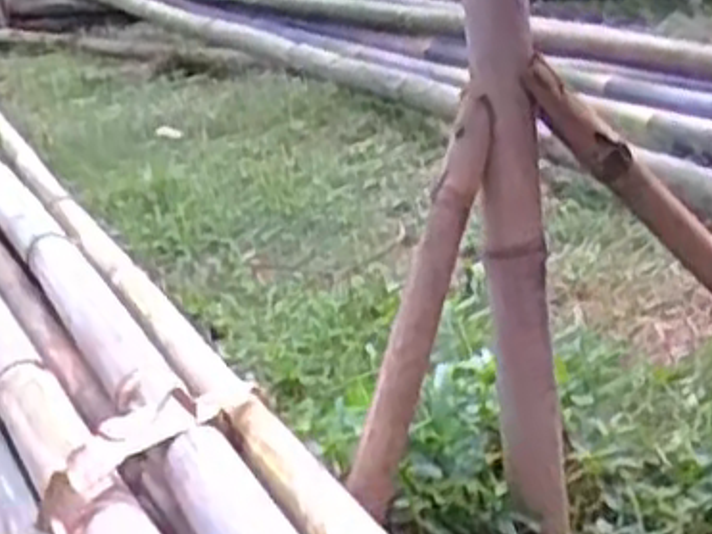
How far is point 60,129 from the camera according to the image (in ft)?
8.29

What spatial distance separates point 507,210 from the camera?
40.36 inches

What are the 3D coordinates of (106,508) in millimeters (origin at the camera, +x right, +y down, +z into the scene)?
(-184, 177, 907)

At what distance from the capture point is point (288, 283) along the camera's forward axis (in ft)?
5.76

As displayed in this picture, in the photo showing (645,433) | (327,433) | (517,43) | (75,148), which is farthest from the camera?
(75,148)

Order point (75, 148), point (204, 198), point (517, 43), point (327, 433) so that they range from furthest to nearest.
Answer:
1. point (75, 148)
2. point (204, 198)
3. point (327, 433)
4. point (517, 43)

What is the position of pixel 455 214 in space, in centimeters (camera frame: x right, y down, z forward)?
(8.4, -4.4, 101.5)

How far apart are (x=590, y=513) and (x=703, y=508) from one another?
11.0 cm

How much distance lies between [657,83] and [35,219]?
1158 mm

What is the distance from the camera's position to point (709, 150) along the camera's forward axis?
2.04 metres

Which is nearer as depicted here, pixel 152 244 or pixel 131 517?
pixel 131 517

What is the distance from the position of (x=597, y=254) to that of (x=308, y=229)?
468 millimetres

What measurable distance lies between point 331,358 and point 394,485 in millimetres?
439

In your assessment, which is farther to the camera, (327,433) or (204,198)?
(204,198)

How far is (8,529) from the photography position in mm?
971

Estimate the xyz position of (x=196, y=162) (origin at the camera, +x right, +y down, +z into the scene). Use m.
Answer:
(-0.300, -0.197, 2.309)

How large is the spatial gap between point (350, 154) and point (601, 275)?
2.362 ft

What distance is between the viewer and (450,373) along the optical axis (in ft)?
3.93

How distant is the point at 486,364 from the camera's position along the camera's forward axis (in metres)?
1.20

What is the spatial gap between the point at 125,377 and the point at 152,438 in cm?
14.1

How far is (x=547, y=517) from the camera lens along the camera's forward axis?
1105mm

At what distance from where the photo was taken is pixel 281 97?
2550 mm

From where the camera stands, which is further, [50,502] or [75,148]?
[75,148]
